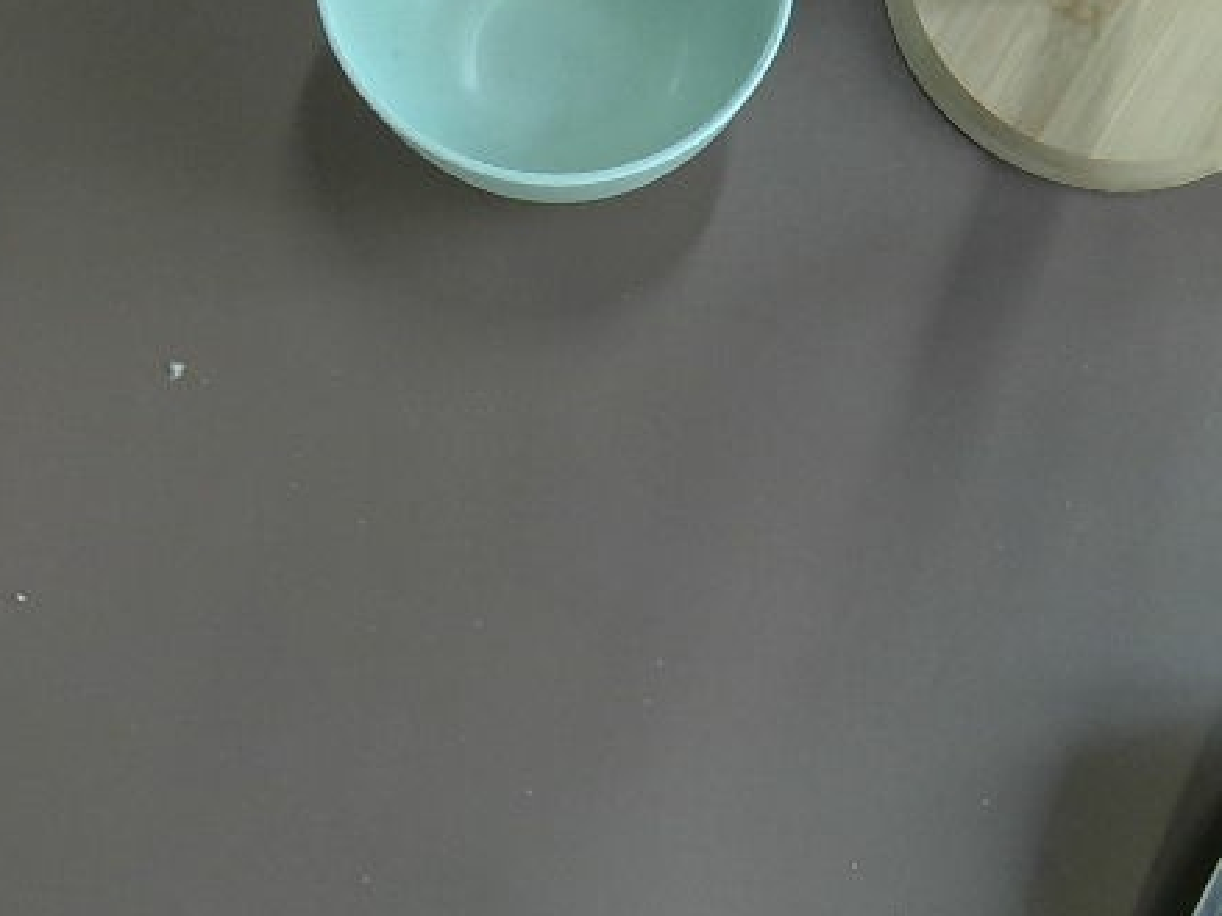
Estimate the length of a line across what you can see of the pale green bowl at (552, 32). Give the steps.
Real size ≈ 12.5 cm
Edge pixels: (329, 40), (780, 40)
Apparent size = 780 - 329 = 451 px
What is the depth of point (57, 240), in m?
0.400
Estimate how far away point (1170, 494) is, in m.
0.402
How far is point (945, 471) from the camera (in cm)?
40.0
